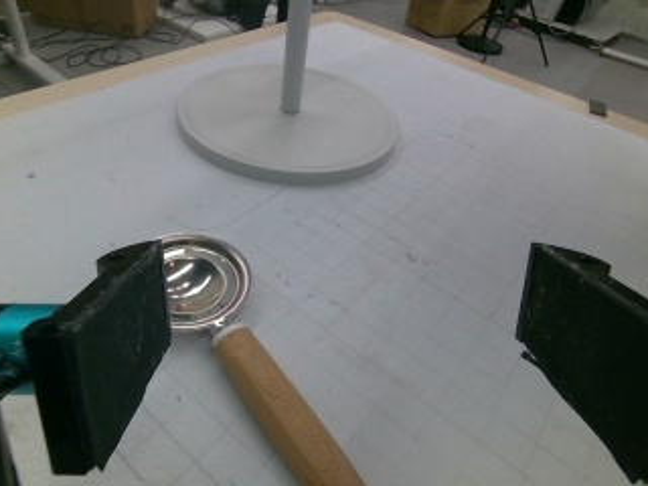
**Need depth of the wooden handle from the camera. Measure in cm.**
~20.0 cm

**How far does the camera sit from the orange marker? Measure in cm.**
I don't see any orange marker in this image.

